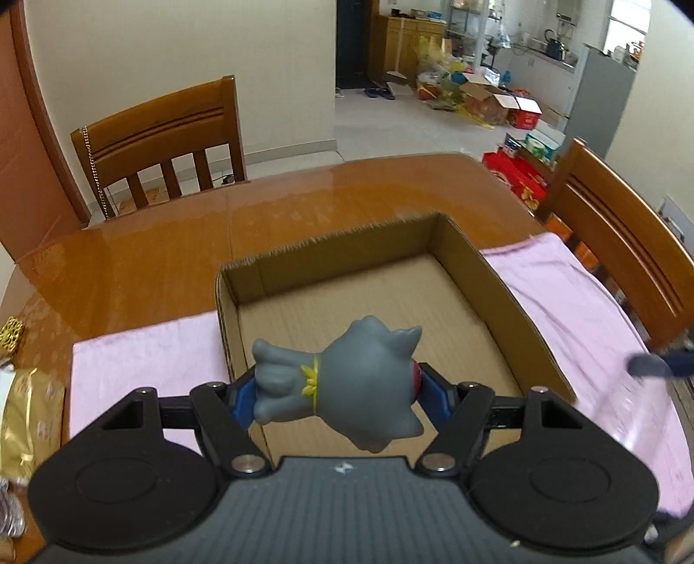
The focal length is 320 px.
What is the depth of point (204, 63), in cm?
129.4
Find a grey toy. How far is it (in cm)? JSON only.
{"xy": [362, 384], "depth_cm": 11.7}
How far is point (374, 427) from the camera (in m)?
0.12
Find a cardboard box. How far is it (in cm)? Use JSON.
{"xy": [488, 102], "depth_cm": 238.5}
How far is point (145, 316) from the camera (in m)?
0.33
